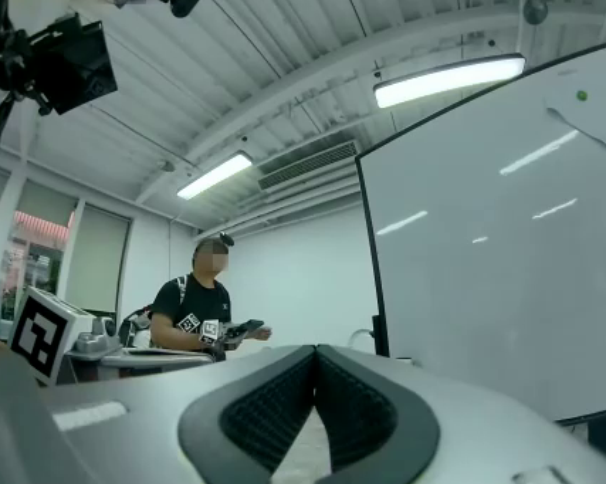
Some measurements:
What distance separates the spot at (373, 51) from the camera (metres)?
Roughly 1.06 m.
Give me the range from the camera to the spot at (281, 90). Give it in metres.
Roughly 1.37 m.
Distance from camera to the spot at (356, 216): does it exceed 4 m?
No.
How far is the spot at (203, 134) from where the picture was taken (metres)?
Roughly 1.87 m.
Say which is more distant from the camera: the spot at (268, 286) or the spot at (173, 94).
The spot at (268, 286).
